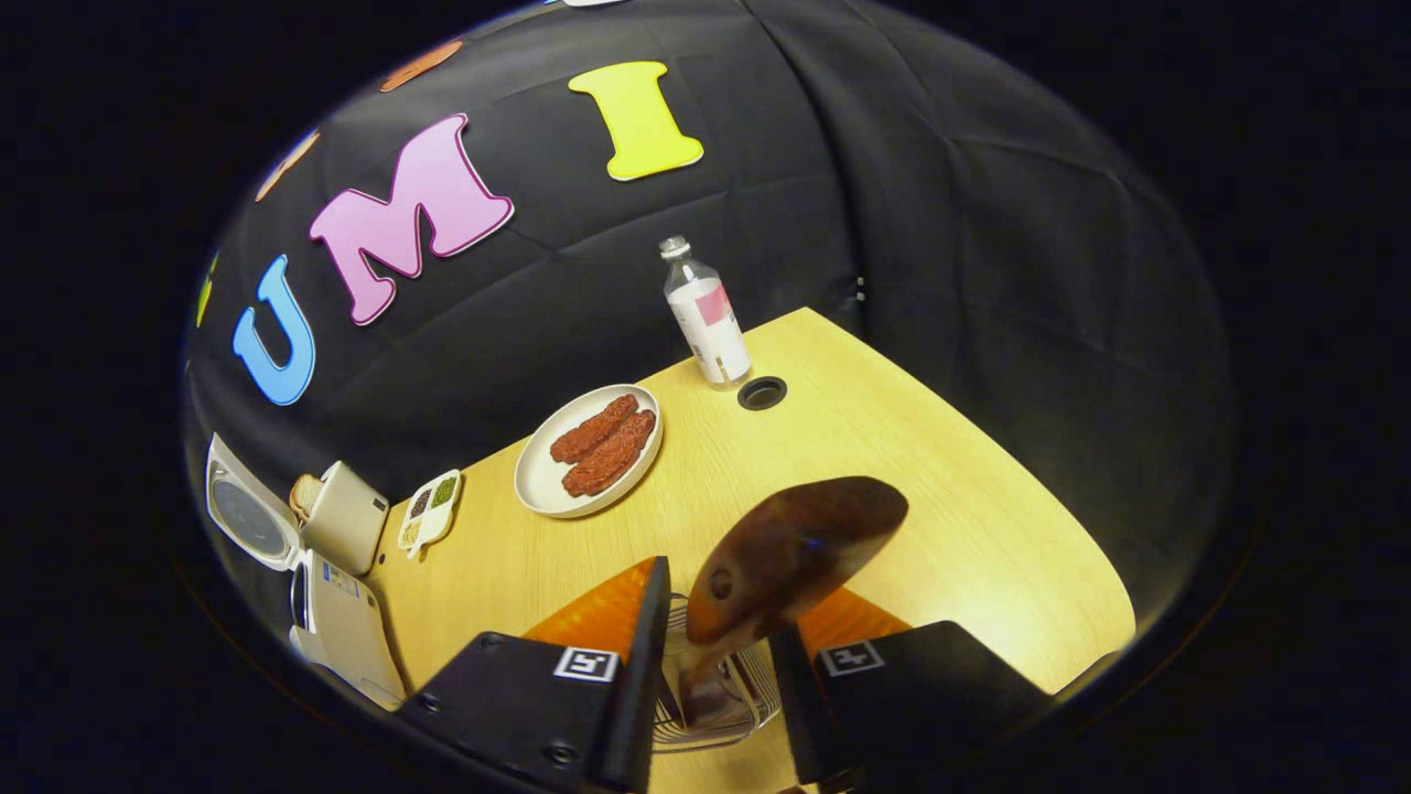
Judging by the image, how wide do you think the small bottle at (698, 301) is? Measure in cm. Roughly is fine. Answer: 6 cm.
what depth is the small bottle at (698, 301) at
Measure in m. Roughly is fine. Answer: 0.35 m.
